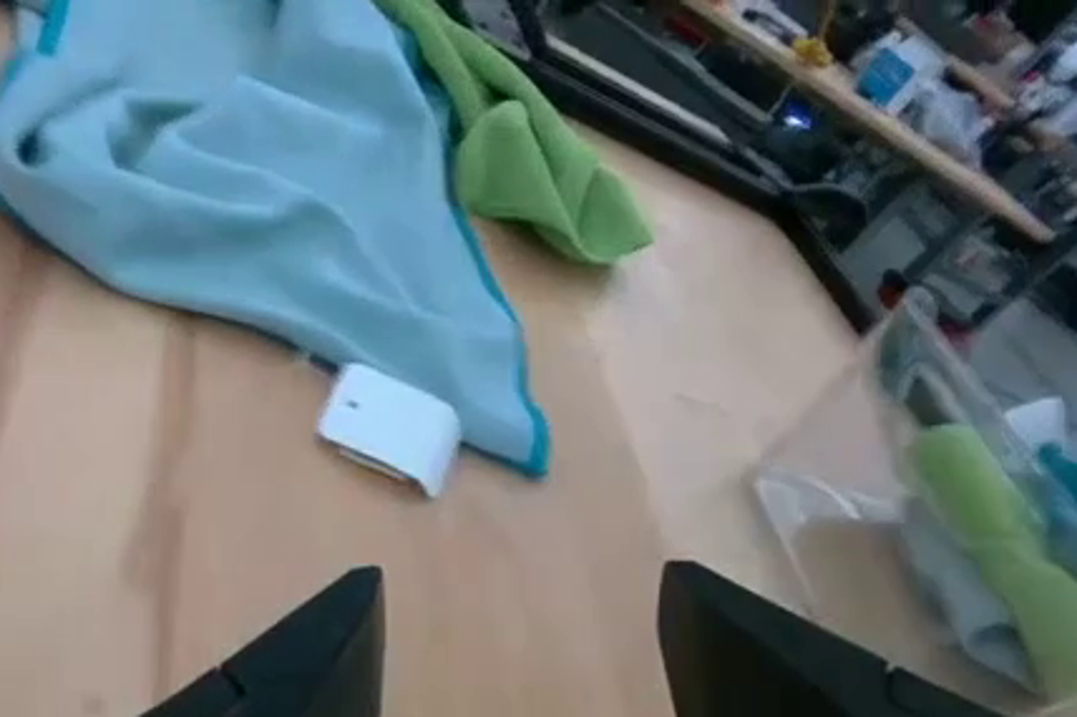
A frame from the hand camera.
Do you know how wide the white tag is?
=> about 1.8 inches
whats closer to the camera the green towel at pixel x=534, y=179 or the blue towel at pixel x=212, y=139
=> the blue towel
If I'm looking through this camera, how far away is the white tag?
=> about 10.7 inches
